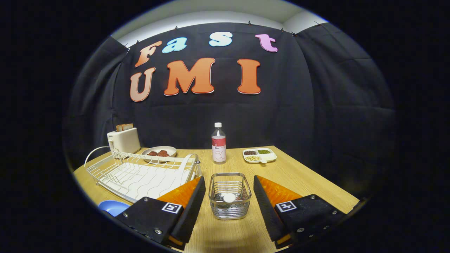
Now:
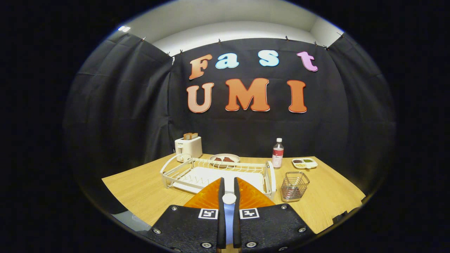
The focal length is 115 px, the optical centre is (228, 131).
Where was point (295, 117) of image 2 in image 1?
[246, 99]
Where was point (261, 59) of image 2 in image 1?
[211, 40]
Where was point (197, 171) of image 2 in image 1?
[122, 168]
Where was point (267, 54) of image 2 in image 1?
[220, 36]
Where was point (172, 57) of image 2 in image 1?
[128, 48]
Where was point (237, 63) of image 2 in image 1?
[184, 46]
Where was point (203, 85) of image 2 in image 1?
[145, 71]
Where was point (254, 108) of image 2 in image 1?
[196, 90]
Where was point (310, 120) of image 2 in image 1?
[266, 103]
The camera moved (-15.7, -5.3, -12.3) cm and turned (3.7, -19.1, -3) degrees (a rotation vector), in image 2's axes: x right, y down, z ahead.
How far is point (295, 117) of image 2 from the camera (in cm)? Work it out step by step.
Same point in image 1: (246, 99)
Lens distortion: too large to triangulate
Estimated depth ~ 74.4 cm
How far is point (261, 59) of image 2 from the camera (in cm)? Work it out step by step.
Same point in image 1: (211, 40)
Lens distortion: too large to triangulate
Estimated depth ~ 77.6 cm
